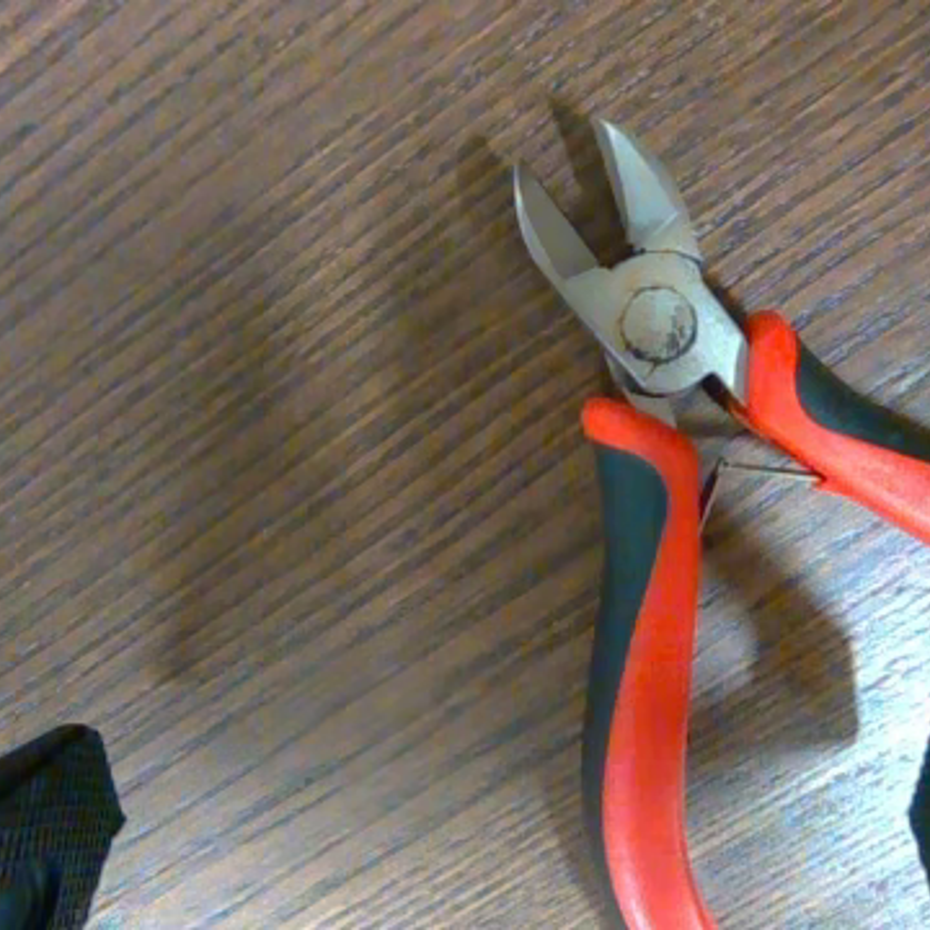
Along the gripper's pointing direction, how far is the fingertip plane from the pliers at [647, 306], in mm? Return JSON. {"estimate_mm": 17}
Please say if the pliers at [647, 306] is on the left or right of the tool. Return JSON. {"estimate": "right"}
